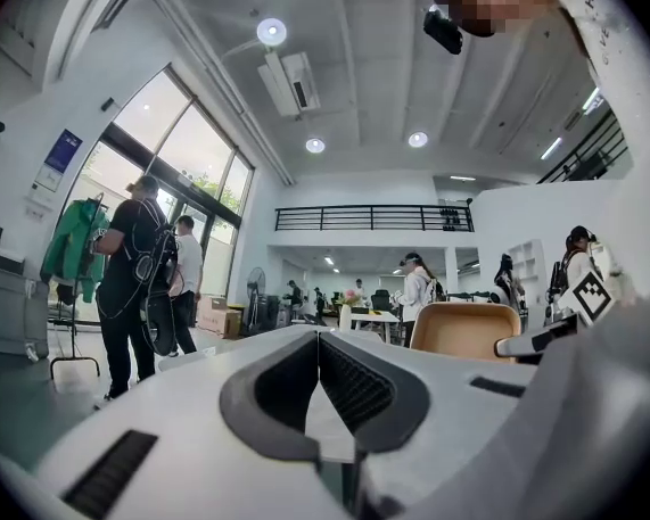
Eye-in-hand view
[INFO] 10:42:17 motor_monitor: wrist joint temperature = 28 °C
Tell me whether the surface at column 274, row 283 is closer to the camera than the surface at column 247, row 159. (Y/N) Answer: N
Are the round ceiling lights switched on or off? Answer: The round ceiling lights are switched on.
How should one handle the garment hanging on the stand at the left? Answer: It should be lifted gently from its hanger while the stand is kept steady.
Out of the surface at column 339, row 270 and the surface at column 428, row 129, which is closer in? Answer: surface at column 428, row 129
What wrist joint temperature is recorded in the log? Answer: The recorded wrist joint temperature is 28 °C.
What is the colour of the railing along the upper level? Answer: The railing along the upper level is black.
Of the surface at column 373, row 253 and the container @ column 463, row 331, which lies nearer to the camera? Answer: container @ column 463, row 331
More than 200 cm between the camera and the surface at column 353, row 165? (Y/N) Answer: Y
